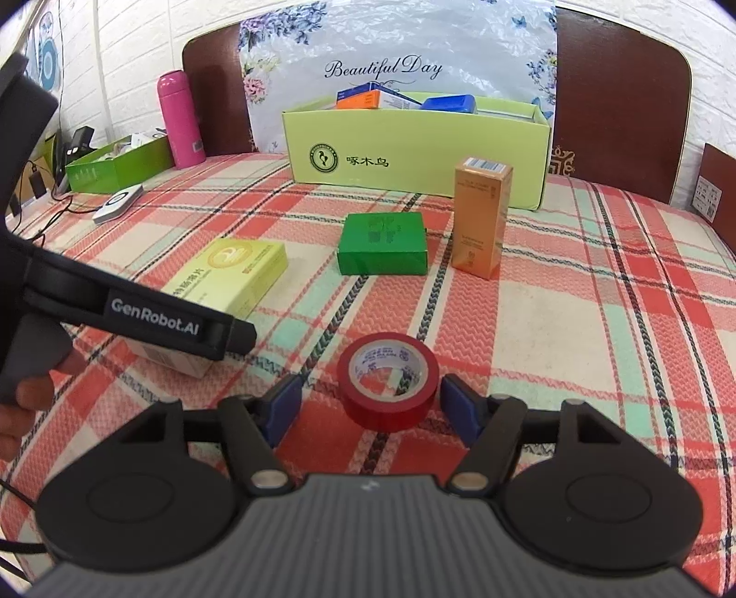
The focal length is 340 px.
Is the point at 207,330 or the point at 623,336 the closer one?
the point at 207,330

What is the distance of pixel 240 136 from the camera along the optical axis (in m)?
0.538

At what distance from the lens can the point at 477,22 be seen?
1.021ft

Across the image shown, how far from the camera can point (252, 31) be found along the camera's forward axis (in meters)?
0.402

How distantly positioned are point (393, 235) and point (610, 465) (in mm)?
202

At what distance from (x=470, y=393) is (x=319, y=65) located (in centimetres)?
49.5

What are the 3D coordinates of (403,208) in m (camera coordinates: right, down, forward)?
(0.032, -0.083, 0.308)

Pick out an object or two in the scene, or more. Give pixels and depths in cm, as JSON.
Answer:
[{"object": "green tray", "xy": [120, 166], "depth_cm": 44.7}, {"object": "green box", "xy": [382, 244], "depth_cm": 22.7}, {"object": "upright orange carton", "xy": [481, 216], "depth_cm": 19.7}, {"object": "red tape roll", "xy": [388, 380], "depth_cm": 15.2}]

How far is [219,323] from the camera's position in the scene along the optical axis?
0.395 ft

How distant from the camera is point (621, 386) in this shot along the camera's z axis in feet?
0.487

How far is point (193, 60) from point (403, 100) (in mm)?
475

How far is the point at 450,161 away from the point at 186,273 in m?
0.247

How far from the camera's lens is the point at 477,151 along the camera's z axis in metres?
0.281

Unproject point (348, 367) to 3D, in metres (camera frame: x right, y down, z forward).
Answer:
(-0.009, 0.030, 0.149)

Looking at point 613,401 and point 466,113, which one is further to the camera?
point 466,113

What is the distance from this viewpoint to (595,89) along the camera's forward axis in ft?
1.001

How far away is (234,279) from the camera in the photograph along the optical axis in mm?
208
